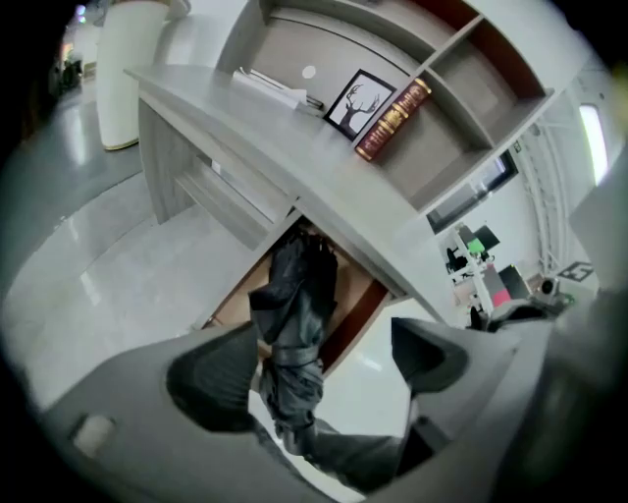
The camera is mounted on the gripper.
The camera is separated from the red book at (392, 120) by 10in.
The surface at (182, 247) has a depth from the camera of 24in.
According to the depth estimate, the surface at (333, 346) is 9in from the camera.
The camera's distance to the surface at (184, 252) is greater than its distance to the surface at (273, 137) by 19in.
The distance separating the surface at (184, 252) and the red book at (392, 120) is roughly 39in.
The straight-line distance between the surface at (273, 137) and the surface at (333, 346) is 12in.
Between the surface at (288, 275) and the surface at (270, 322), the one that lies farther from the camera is the surface at (288, 275).
